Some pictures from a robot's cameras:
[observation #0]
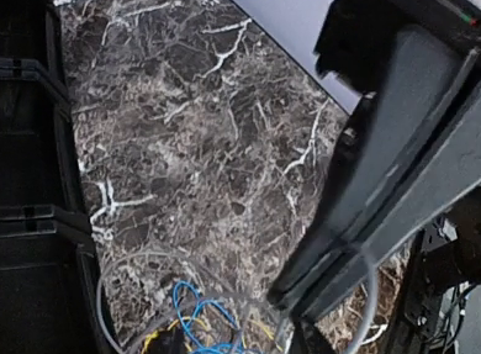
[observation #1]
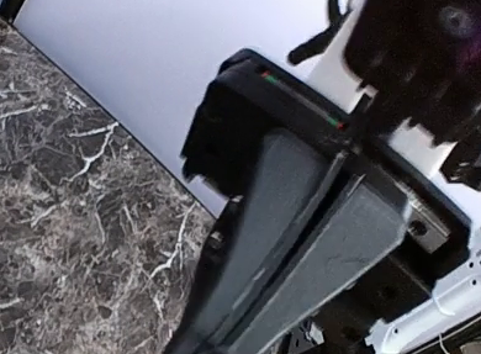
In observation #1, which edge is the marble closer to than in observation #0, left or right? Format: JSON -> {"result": "left"}
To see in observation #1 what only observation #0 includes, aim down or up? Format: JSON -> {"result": "down"}
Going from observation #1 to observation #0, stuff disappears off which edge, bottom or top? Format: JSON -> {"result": "top"}
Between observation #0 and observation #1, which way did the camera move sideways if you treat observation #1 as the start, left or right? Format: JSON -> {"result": "left"}
